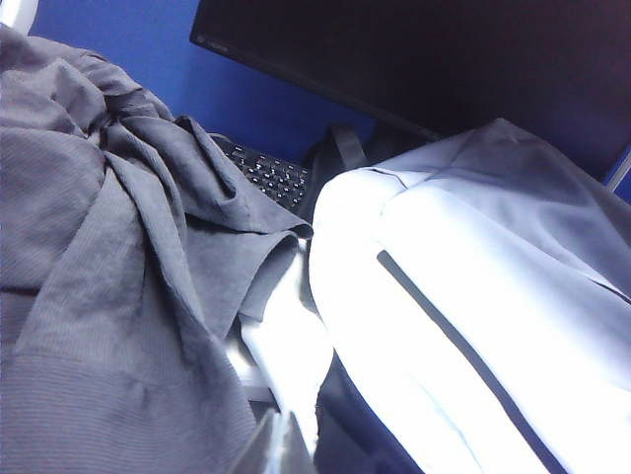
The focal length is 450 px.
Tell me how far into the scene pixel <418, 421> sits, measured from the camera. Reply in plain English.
Estimated at 235 mm.
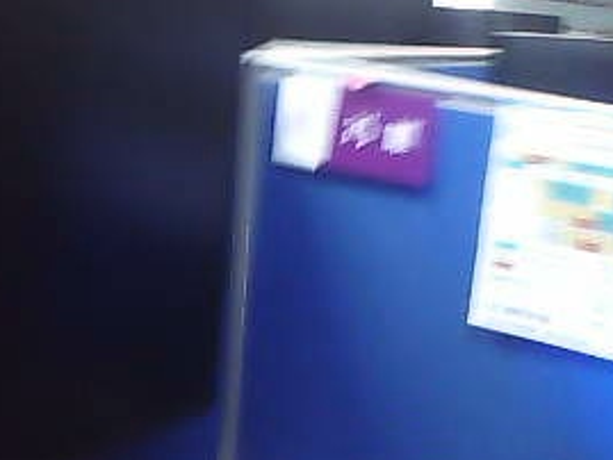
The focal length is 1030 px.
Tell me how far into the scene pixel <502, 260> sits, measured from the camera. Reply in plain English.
Estimated at 861 mm.
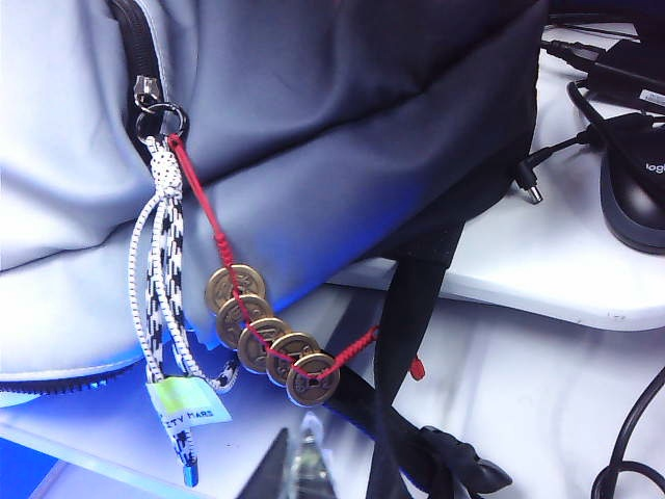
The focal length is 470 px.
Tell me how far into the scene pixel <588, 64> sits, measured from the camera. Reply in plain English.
Estimated at 370 mm.
